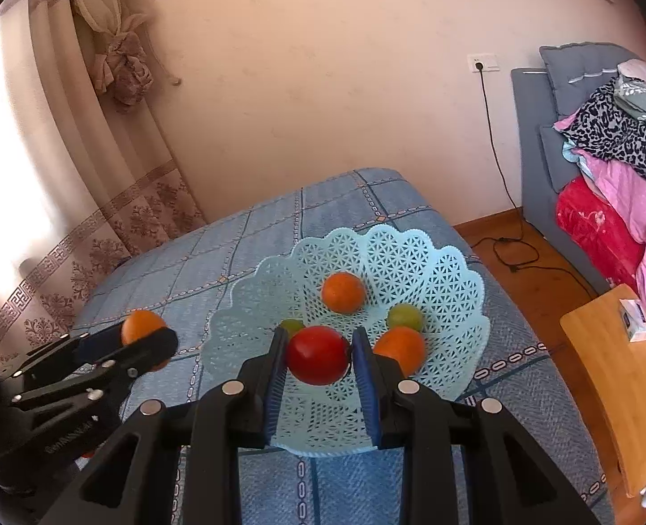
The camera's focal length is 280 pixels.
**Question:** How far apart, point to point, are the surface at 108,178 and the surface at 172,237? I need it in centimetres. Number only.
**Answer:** 42.8

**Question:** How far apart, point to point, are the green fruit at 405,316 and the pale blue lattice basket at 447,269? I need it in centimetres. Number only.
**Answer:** 5.1

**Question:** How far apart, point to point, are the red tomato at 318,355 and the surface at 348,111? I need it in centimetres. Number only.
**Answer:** 117.9

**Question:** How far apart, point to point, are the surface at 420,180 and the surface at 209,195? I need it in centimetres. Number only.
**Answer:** 103.2

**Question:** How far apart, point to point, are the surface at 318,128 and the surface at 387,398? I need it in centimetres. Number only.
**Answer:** 119.9

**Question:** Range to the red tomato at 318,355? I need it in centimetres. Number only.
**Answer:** 10.5

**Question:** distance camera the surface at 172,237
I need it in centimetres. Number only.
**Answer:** 108.1

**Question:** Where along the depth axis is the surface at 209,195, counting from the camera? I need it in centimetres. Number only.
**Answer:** 124.4

